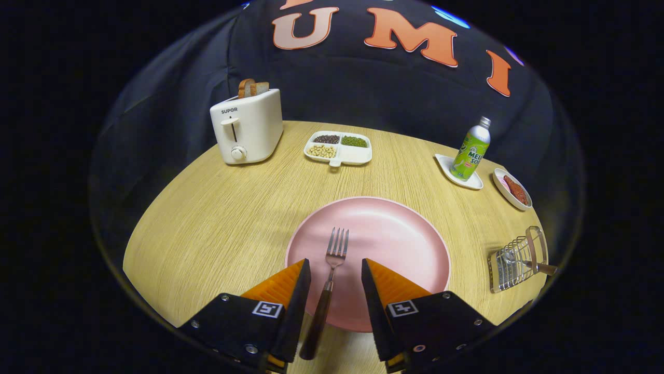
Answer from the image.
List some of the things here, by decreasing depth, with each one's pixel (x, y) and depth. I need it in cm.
white divided dish: [345, 155], 36.6 cm
white divided dish: [474, 182], 34.4 cm
white toaster: [247, 130], 27.5 cm
bread slice: [244, 86], 27.3 cm
green soda bottle: [475, 142], 26.3 cm
pink plate: [390, 234], 22.3 cm

